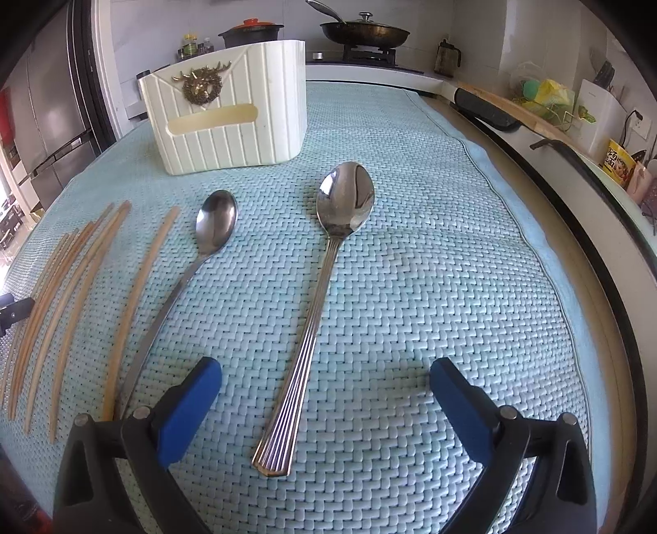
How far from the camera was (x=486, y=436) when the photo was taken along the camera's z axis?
0.06m

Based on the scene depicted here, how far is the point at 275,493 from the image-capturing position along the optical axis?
77 mm

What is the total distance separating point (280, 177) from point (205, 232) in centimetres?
9.3

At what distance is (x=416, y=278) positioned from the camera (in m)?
0.14

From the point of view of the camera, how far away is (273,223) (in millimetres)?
174

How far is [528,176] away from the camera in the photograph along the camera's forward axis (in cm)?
25.8

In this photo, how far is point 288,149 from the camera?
216 millimetres

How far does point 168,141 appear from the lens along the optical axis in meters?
0.19

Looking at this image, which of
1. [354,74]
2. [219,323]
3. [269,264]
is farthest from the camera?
[354,74]

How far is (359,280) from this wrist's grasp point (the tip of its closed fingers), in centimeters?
4.5

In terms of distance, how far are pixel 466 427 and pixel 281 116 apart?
0.810ft

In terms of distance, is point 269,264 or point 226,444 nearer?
point 226,444

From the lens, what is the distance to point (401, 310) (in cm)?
13.2

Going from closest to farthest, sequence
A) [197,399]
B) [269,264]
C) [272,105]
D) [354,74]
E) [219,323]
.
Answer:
[197,399] < [219,323] < [269,264] < [272,105] < [354,74]

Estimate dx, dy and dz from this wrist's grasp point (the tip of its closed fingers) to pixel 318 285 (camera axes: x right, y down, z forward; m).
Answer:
(-0.005, -0.036, 0.011)

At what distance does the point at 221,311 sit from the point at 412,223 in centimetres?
14.3

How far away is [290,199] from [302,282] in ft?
0.27

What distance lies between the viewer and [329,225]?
163mm

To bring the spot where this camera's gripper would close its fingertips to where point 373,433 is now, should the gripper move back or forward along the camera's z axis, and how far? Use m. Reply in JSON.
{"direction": "back", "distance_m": 0.034}

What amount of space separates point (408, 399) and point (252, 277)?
0.11m

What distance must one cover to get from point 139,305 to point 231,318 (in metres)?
0.07

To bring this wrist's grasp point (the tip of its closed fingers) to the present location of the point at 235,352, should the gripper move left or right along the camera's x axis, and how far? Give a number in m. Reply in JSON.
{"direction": "left", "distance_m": 0.046}

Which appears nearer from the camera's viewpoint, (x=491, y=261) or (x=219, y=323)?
(x=219, y=323)

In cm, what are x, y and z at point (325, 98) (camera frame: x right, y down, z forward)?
(0.2, -37.3, 40.9)

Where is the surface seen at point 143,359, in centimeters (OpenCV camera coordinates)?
(-10.0, 4.2, 10.9)

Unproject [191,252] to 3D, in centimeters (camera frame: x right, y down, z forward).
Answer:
(-9.2, -2.2, 15.7)

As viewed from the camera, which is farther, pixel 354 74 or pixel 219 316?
pixel 354 74
